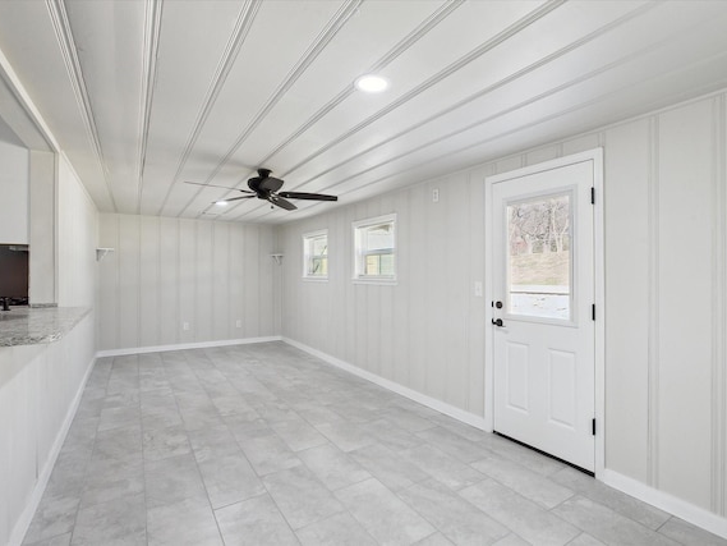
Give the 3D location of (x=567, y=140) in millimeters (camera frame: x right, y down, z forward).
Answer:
(1511, -980, 2727)

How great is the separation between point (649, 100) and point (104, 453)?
14.6 ft

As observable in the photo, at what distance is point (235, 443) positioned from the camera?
3.16m

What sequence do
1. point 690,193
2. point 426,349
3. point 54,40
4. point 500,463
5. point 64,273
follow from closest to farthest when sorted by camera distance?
point 54,40 < point 690,193 < point 500,463 < point 64,273 < point 426,349

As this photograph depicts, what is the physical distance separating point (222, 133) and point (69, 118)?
0.92 metres

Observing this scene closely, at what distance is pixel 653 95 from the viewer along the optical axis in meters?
2.05

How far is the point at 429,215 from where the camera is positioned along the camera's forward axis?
4003mm

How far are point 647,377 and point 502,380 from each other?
3.65 ft

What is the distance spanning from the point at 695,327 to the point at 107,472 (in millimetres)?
3888

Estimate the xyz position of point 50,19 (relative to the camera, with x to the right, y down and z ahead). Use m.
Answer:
(-1.24, -1.01, 1.56)

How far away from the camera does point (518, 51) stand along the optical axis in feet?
5.52

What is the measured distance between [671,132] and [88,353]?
22.1ft

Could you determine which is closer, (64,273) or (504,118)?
(504,118)

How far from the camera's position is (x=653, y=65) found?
1.76 meters

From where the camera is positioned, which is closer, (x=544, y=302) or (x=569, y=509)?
(x=569, y=509)

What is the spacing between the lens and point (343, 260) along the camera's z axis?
563cm

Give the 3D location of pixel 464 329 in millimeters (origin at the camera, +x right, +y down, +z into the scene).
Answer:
(978, 540, 3603)

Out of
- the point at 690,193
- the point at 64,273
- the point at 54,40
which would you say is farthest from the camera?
the point at 64,273

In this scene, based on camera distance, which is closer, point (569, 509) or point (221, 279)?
point (569, 509)

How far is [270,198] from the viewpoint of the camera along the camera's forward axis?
3.70 meters

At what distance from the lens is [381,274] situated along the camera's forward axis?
194 inches

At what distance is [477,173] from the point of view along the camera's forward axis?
11.3 feet

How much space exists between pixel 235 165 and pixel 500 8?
9.04ft
